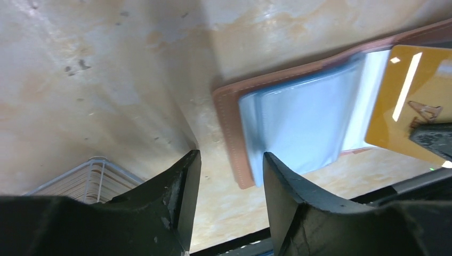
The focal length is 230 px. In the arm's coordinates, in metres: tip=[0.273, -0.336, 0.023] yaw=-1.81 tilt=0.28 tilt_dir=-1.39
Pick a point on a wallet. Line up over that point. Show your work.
Wallet: pixel (255, 109)
Spot straight below the gripper: (226, 148)
Gap right in the image ≈ 0.016 m
Gap up in the image ≈ 0.034 m
Image right, in the arm's axes = (cos(yaw), sin(yaw)) = (cos(-1.81), sin(-1.81)) = (-0.237, -0.972)
Image up, in the arm's axes = (-sin(yaw), cos(yaw)) = (0.972, -0.237)
Move = gap right · image right + gap up · image up = 0.016 · (-0.237, -0.972) + 0.034 · (0.972, -0.237) = (0.029, -0.024) m
Goal = tip + move = (0.273, -0.336) + (0.029, -0.024) = (0.302, -0.360) m
Distance to move = √(0.029² + (-0.024)²) = 0.038 m
Already lined up (within 0.02 m)? 0.038 ≥ 0.02, so no
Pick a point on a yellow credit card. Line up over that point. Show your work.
Yellow credit card: pixel (413, 103)
Spot straight below the gripper: (226, 148)
Gap right in the image ≈ 0.111 m
Gap up in the image ≈ 0.033 m
Image right, in the arm's axes = (cos(yaw), sin(yaw)) = (cos(-1.81), sin(-1.81)) = (-0.237, -0.972)
Image up, in the arm's axes = (-sin(yaw), cos(yaw)) = (0.972, -0.237)
Move = gap right · image right + gap up · image up = 0.111 · (-0.237, -0.972) + 0.033 · (0.972, -0.237) = (0.006, -0.116) m
Goal = tip + move = (0.273, -0.336) + (0.006, -0.116) = (0.279, -0.452) m
Distance to move = √(0.006² + (-0.116)²) = 0.116 m
Already lined up (within 0.02 m)? 0.116 ≥ 0.02, so no
